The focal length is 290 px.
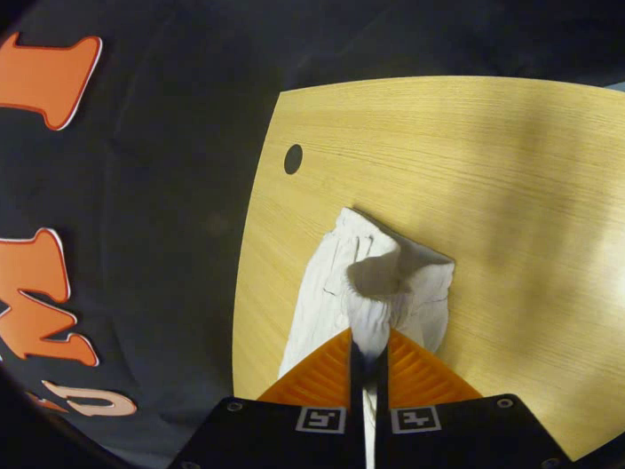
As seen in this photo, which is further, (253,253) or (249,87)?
(253,253)

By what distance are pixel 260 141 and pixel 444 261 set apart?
43.8 centimetres

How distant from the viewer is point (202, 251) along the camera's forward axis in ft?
1.700

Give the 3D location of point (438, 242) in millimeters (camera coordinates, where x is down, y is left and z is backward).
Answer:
(11, -118, -249)

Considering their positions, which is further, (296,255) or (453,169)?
(296,255)

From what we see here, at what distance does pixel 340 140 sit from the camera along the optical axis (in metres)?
0.363

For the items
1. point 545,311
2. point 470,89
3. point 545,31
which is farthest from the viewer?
point 545,31

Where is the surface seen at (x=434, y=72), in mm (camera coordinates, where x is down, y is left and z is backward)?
(-397, -250, -475)

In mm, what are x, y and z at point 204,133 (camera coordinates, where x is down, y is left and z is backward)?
(-184, 189, -426)

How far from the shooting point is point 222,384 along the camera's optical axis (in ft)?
2.205

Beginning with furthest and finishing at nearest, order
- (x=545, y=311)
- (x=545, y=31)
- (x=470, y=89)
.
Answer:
1. (x=545, y=31)
2. (x=470, y=89)
3. (x=545, y=311)

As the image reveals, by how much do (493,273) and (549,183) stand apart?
0.100 metres

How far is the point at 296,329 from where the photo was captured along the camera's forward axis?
412mm

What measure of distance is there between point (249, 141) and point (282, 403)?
1.685 feet

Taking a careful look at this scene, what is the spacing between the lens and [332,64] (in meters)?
0.457

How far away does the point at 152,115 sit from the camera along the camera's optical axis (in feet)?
1.132

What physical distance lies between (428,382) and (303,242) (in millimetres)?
338

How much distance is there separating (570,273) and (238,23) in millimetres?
581

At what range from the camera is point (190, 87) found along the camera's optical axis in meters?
0.365

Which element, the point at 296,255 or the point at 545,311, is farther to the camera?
the point at 296,255

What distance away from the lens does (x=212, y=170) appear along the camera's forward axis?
1.546 feet

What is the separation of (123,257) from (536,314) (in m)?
0.551

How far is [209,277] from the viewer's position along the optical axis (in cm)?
54.9
